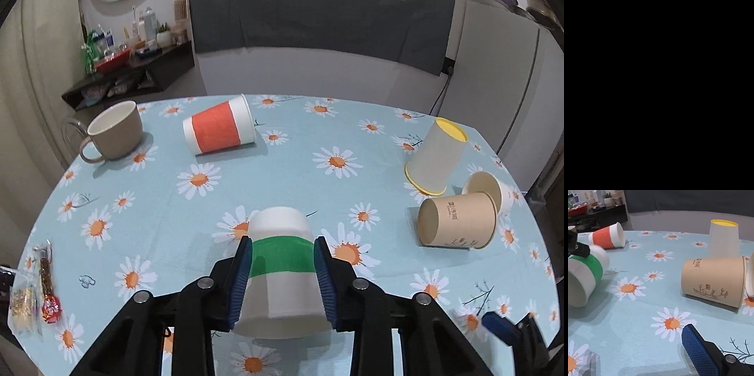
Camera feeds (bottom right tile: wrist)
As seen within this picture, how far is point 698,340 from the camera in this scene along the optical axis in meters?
0.099

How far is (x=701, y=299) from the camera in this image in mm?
228

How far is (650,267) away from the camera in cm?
31.6

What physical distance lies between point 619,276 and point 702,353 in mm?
234

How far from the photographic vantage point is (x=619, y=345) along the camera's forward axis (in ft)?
0.530

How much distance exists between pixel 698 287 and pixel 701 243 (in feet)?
0.859

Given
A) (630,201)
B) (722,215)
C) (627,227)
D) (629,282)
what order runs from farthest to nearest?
(627,227), (630,201), (722,215), (629,282)

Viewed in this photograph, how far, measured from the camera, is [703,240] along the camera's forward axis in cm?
44.9

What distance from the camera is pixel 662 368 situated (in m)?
0.140

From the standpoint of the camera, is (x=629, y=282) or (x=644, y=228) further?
(x=644, y=228)

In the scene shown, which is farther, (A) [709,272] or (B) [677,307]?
(B) [677,307]

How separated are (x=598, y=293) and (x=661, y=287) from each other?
0.105 metres

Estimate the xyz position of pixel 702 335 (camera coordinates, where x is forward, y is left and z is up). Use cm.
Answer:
(17.3, -5.1, -6.0)

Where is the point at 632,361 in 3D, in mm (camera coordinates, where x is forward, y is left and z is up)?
(145, 25, -81)

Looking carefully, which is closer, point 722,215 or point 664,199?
point 722,215

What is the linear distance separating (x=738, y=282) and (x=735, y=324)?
5.4 centimetres

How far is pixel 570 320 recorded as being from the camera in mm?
190

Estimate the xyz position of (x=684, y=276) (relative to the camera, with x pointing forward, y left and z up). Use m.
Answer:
(0.209, -0.032, 0.008)

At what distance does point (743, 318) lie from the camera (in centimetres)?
19.0

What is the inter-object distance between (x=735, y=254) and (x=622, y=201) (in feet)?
3.455

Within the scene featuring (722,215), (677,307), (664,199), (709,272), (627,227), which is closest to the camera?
(709,272)

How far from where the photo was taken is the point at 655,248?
0.405m
